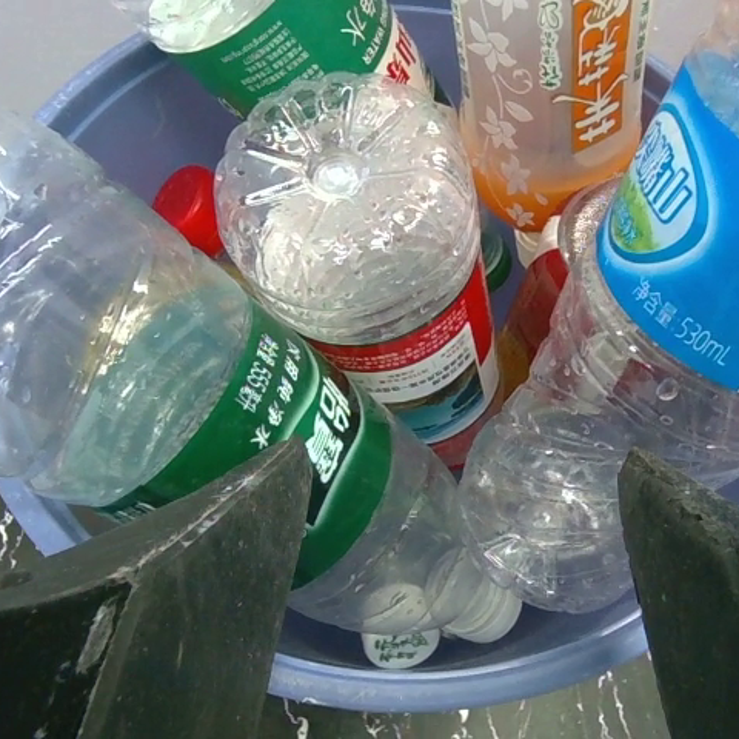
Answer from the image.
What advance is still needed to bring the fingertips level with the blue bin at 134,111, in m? ~0.11 m.
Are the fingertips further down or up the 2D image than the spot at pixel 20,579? Up.
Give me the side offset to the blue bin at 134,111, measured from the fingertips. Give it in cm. 10 cm left.
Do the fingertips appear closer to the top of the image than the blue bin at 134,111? No.
